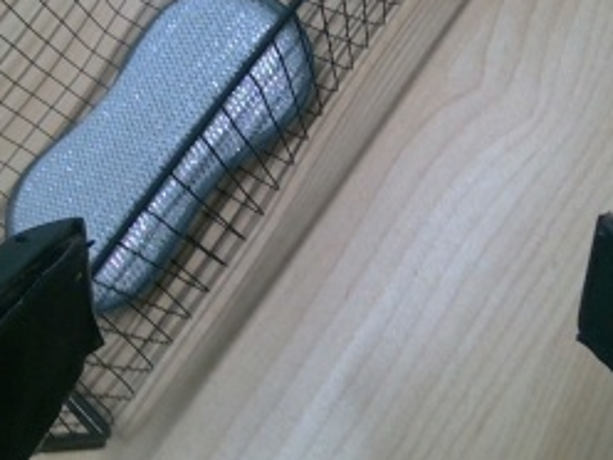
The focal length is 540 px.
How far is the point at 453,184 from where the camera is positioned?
0.219 meters

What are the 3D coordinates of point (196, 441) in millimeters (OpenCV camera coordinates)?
(-44, 85, 216)

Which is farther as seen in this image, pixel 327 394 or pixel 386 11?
pixel 386 11

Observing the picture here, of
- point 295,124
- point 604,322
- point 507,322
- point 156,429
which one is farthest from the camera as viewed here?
point 295,124

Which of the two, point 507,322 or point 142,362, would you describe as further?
point 142,362

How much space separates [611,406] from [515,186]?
83 mm

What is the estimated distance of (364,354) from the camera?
0.210 meters

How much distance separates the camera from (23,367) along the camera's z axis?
0.225ft

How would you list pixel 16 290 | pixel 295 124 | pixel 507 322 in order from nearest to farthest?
pixel 16 290 < pixel 507 322 < pixel 295 124

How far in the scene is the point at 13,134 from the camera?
0.285 meters

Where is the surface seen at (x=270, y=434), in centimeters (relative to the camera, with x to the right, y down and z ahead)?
(-1.4, 7.9, 21.0)

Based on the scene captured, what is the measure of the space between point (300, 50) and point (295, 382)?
142 mm

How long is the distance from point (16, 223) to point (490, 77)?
0.224 m

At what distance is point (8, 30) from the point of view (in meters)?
0.313

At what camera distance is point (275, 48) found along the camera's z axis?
9.18 inches

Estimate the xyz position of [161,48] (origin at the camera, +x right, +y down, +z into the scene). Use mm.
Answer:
(-70, -88, 251)

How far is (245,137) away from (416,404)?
12.7 centimetres

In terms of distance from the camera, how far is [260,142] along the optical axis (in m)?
0.232

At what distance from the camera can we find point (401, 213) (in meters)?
0.221

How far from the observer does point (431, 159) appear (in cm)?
22.5

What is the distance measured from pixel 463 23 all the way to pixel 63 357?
0.728 ft

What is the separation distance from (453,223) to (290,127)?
8.5 centimetres

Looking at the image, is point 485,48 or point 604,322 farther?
point 485,48
